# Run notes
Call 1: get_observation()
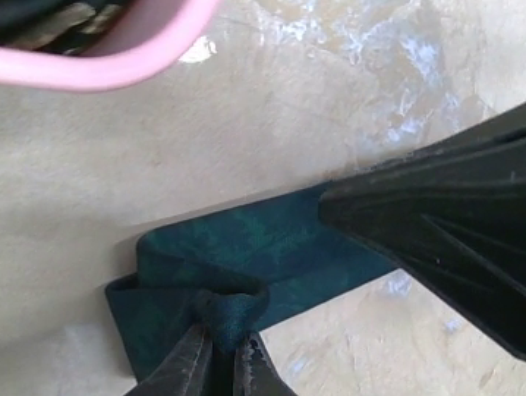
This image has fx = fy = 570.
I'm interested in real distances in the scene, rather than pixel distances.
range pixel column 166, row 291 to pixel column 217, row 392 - 2.2 in.
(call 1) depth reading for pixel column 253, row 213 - 8.1 in.
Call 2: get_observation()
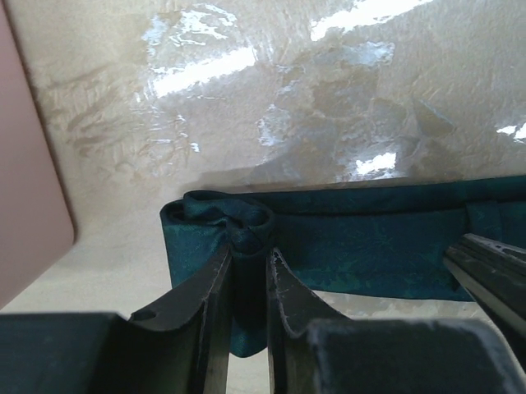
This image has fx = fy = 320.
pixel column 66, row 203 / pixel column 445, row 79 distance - 8.6 in.
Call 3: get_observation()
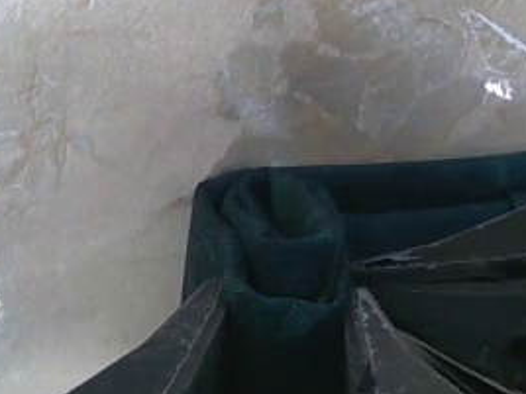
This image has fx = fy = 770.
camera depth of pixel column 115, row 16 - 7.1 in.
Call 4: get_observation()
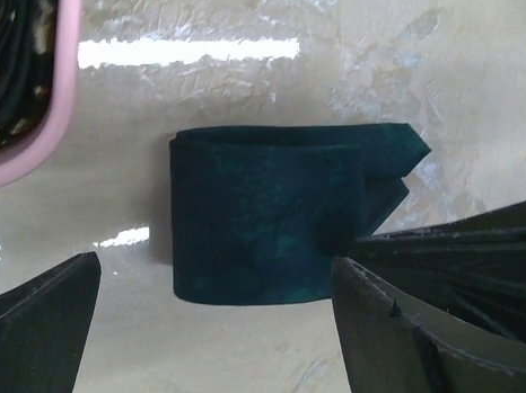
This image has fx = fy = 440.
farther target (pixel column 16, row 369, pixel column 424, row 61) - Pixel column 424, row 61.
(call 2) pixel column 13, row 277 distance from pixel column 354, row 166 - 7.2 in.
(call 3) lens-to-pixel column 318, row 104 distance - 7.8 in.
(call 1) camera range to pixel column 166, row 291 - 6.9 in.
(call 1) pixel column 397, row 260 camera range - 7.0 in.
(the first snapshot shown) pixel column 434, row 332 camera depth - 11.0 in.
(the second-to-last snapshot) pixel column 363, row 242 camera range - 7.4 in.
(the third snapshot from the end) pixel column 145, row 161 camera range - 6.9 in.
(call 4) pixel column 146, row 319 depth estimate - 9.0 in.
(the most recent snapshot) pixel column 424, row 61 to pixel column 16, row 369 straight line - 10.5 in.
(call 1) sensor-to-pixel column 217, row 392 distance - 4.8 in.
